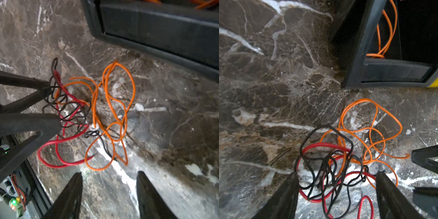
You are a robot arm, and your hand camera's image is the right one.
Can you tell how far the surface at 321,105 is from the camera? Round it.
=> 0.13 metres.
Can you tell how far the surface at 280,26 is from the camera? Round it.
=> 0.12 metres.
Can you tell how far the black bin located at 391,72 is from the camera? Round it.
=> 0.12 metres.
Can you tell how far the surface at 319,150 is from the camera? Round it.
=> 0.13 metres.
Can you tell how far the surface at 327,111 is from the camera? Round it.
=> 0.14 metres.
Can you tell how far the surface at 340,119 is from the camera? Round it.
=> 0.14 metres.
